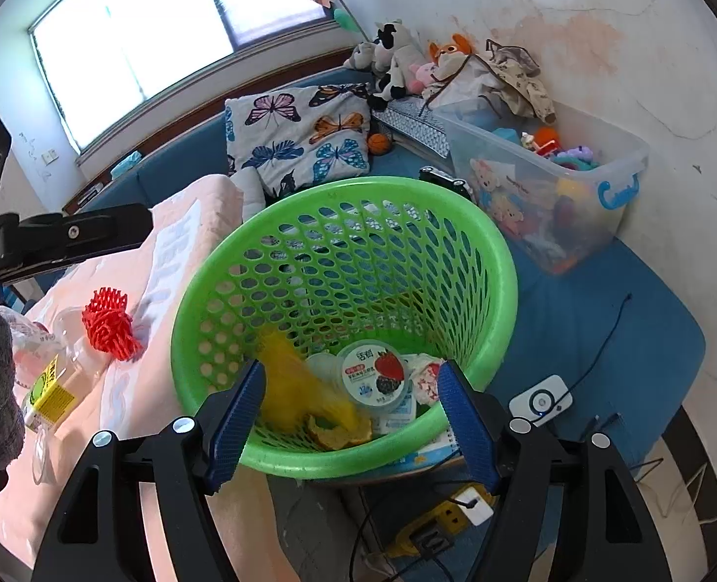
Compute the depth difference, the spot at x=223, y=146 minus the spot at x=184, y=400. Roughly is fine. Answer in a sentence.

From the camera, the spot at x=223, y=146 is more distant than the spot at x=184, y=400 by 912 millimetres.

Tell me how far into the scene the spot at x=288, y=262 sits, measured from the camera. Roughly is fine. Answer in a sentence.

From the viewpoint of this photo, the spot at x=288, y=262 is 333 millimetres away.

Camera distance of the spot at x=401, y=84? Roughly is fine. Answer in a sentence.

Measured from the camera, the spot at x=401, y=84 is 915 millimetres away.

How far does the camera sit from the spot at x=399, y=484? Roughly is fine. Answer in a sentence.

The distance from the camera to the spot at x=399, y=484 is 365 millimetres.

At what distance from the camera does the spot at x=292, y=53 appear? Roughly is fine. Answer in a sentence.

The camera sees the spot at x=292, y=53 at a depth of 1435 millimetres.

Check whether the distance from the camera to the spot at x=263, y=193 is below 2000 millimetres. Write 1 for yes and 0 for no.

1

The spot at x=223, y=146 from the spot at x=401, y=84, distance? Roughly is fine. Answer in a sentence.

Measured point to point, the spot at x=223, y=146 and the spot at x=401, y=84 are 761 millimetres apart.

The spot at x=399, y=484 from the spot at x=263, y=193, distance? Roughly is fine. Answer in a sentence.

The real-world distance between the spot at x=399, y=484 and the spot at x=263, y=193 is approximately 1024 millimetres.

